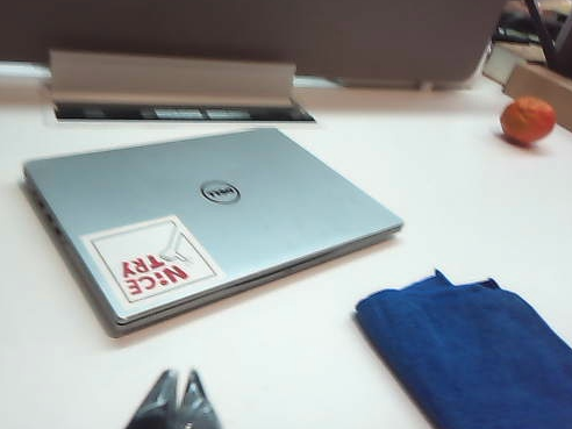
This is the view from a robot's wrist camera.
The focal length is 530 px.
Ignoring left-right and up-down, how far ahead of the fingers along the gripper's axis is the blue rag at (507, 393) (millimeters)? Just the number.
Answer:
199
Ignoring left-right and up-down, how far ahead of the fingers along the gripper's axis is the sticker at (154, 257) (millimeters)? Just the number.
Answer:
289
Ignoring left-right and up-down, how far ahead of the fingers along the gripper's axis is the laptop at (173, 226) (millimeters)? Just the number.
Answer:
338
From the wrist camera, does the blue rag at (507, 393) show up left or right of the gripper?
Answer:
right
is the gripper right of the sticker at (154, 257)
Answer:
yes
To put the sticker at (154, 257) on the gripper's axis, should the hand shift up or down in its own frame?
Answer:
down
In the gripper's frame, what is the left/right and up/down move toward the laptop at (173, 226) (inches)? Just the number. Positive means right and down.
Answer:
(-1.9, 7.6)
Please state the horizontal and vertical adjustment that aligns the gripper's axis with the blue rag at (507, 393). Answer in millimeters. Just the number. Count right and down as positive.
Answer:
(207, 243)
